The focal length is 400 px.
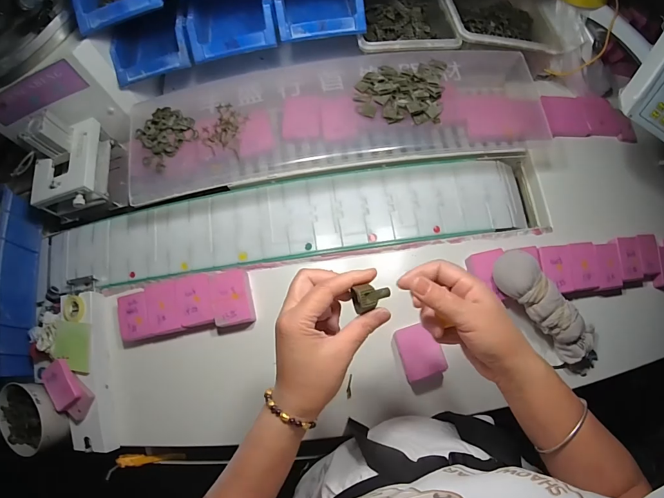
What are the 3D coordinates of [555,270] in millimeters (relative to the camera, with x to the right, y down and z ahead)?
(334, 27, 523)

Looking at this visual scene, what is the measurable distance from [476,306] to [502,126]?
0.38 meters

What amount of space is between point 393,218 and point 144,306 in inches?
15.47

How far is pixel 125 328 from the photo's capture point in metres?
0.54

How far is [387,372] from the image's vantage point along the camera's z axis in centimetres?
53.0

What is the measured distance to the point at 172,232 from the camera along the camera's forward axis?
1.938 ft

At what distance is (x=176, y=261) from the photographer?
1.887 ft

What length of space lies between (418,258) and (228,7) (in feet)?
1.79

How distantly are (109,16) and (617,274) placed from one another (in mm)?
828

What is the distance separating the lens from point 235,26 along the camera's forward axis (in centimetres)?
58.1

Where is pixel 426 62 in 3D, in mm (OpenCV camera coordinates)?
(138, -278, 527)

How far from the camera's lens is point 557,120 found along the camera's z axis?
0.62m

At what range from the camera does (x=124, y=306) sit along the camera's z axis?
1.780 ft

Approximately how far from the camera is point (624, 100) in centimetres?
40.5

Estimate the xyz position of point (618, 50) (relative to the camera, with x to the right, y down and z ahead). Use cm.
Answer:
(59.7, -43.5, 59.1)

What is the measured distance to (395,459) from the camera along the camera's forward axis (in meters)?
0.33

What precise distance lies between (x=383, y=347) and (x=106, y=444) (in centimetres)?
45.9

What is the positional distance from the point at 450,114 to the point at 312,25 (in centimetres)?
26.1
